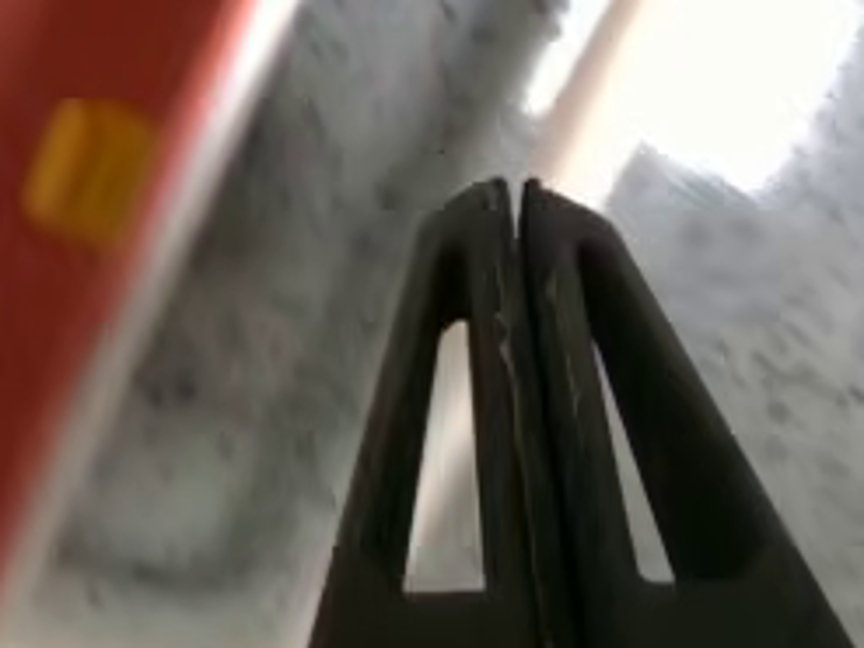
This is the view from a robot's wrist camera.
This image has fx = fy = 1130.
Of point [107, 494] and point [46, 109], point [107, 494] is lower.
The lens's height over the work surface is 0.17 metres.
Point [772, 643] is 0.12 metres above the work surface.
